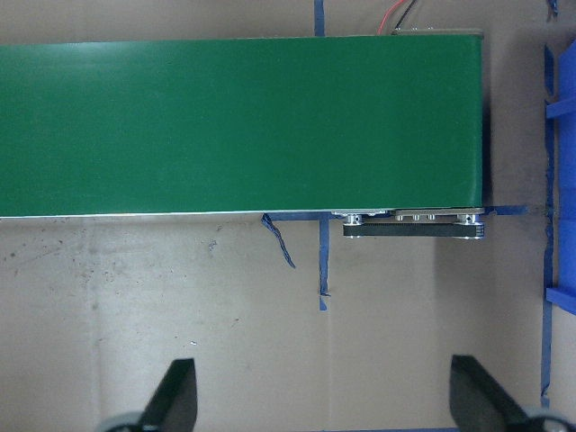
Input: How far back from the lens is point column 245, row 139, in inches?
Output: 14.5 inches
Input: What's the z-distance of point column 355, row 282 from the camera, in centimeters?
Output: 44.5 centimeters
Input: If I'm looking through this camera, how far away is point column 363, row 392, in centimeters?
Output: 45.1 centimeters
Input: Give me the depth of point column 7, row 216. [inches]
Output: 14.6 inches
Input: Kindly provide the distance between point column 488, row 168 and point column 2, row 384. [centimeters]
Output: 57.0 centimeters
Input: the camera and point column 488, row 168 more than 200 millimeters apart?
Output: Yes
